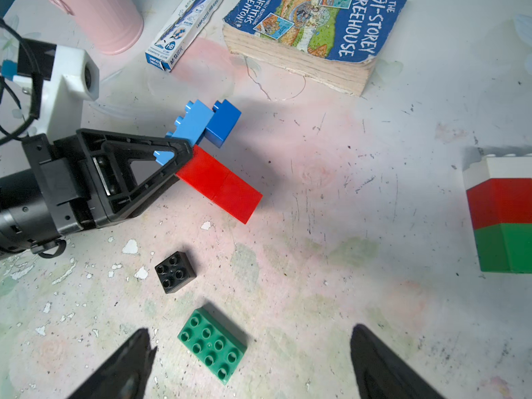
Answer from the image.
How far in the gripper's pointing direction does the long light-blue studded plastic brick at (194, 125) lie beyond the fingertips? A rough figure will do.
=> 14 centimetres
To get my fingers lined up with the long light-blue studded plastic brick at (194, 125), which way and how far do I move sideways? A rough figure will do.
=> left by 4 centimetres
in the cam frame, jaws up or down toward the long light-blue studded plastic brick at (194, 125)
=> up
